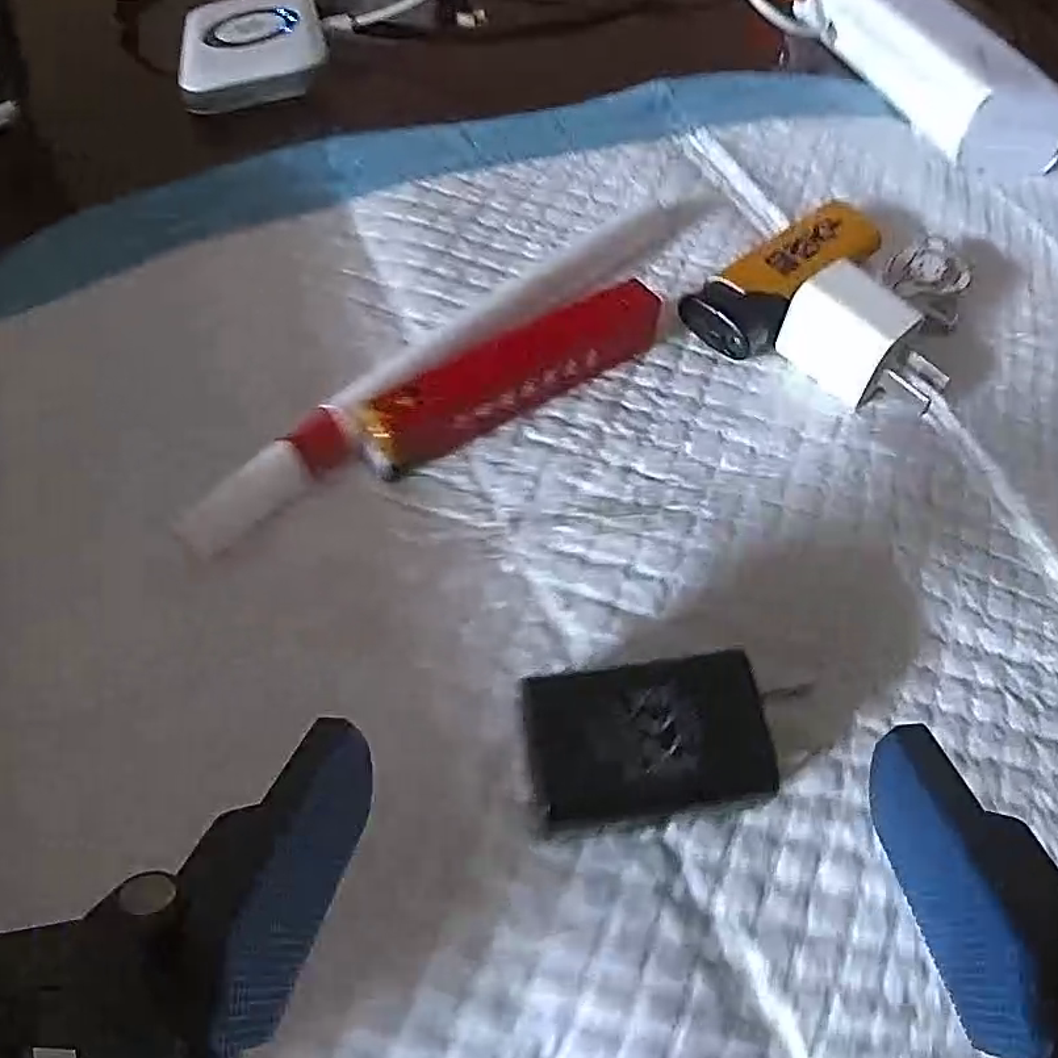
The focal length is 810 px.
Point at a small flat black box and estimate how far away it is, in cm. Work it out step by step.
Location: (649, 759)
Endpoints: (527, 760), (769, 727)
Size in the image = √((769 - 527)² + (760 - 727)²) = 244 px
Physical size ≈ 4.2 cm
Depth = focal length · physical size / size in the image = 810 · 4.2 / 244 = 13.9 cm
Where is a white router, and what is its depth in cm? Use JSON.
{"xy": [251, 49], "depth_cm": 25.2}
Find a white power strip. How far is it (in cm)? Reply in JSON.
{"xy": [945, 62], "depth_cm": 27.0}
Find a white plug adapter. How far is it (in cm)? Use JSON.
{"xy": [847, 331], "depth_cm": 19.3}
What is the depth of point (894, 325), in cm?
19.2
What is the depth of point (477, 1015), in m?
0.12
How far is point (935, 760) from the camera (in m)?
0.09
